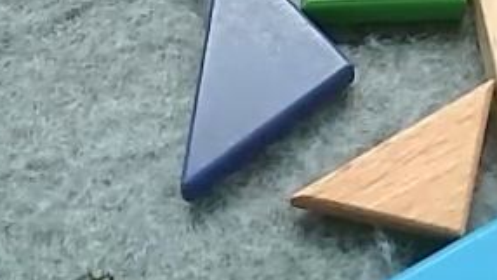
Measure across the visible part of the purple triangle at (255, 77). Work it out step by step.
Actual span ~ 3.1 cm
Opposite edges: (201, 68), (339, 92)
Apparent span = sqrt((339 - 201)**2 + (92 - 68)**2) = 140 px
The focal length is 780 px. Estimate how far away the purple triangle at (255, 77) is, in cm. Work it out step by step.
Depth = focal length * actual span / apparent span = 780 * 3.1 / 140 = 17.3 cm
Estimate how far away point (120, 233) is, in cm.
17.8
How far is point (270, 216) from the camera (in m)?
0.170
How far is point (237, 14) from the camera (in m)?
0.178
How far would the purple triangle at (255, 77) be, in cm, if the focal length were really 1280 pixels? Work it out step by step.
Depth = focal length * actual span / apparent span = 1280 * 3.1 / 140 = 28.3 cm
